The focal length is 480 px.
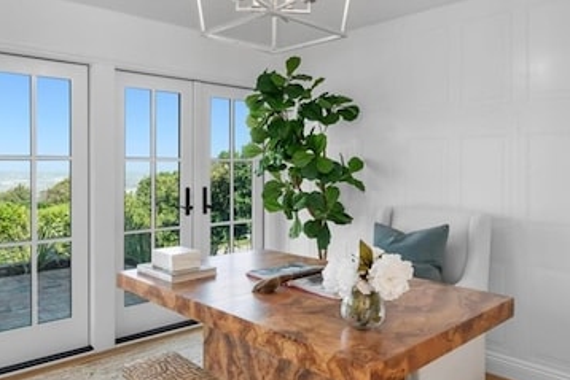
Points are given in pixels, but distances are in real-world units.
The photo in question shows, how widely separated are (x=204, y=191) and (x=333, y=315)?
8.17 ft

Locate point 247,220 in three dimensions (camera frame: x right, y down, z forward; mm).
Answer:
(-337, 265, 4280)

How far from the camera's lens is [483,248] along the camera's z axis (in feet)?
9.33

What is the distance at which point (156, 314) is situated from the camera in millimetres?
3710

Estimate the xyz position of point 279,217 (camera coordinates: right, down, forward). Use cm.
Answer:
(-6, 25, 449)

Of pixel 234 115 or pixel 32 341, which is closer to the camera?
pixel 32 341

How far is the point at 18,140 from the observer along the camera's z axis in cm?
301

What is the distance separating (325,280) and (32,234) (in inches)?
93.3

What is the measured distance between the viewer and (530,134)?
2873mm

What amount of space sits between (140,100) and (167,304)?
2113 millimetres

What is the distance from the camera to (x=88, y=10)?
317cm

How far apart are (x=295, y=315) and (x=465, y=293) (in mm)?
709

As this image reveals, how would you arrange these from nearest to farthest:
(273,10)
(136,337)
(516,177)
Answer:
(273,10), (516,177), (136,337)

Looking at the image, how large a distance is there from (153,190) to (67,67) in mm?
1056

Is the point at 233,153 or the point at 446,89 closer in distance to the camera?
the point at 446,89

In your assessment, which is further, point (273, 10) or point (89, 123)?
point (89, 123)

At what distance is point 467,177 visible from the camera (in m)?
3.17

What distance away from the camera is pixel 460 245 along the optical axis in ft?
9.65

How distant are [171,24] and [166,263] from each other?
87.1 inches

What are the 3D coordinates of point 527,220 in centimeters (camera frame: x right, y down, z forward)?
(145, 18, 290)

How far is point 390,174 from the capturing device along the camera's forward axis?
3625 mm

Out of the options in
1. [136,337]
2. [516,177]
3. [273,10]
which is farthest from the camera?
[136,337]

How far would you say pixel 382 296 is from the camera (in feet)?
4.66
